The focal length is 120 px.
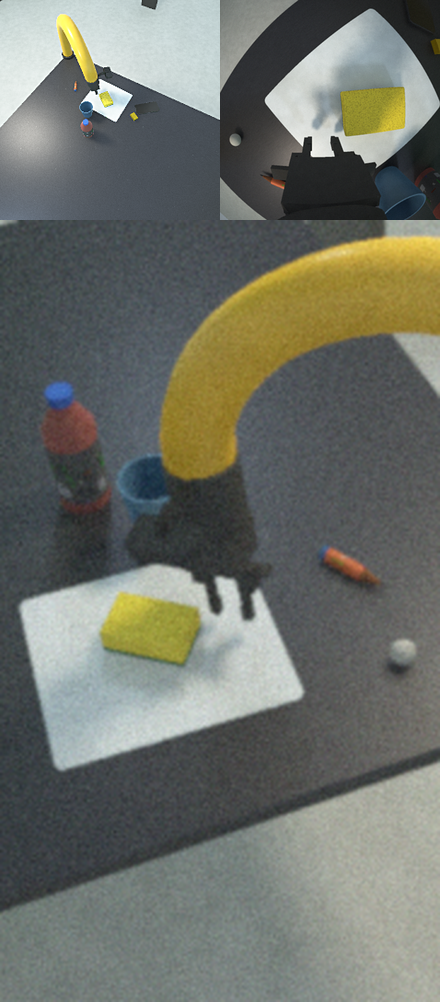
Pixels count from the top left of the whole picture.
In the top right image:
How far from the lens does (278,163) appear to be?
0.211m

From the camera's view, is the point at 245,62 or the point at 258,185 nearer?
the point at 245,62

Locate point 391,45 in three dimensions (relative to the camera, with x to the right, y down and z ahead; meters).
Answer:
(0.106, -0.106, 0.169)

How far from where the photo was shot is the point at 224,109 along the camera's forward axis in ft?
0.647

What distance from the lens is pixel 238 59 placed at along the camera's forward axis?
955 mm

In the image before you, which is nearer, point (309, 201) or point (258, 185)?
point (309, 201)

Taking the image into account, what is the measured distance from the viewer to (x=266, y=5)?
85.2 centimetres

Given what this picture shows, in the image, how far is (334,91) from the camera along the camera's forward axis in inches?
7.27

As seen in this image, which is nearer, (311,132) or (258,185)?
(311,132)

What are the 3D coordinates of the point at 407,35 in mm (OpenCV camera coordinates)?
(145, -133, 166)

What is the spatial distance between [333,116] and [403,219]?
0.224m

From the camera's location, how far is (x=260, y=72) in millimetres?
184

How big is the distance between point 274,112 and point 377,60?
0.620 feet

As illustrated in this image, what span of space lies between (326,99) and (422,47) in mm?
211

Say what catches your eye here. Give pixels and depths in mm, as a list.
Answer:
- ball (235,139): 184 mm
- marker (274,182): 204 mm
- sponge (373,110): 156 mm
- cup (397,192): 130 mm
- block (438,47): 149 mm

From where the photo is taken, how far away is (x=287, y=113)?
0.630ft

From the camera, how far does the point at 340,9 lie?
6.41 inches

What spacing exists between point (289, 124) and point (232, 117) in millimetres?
138
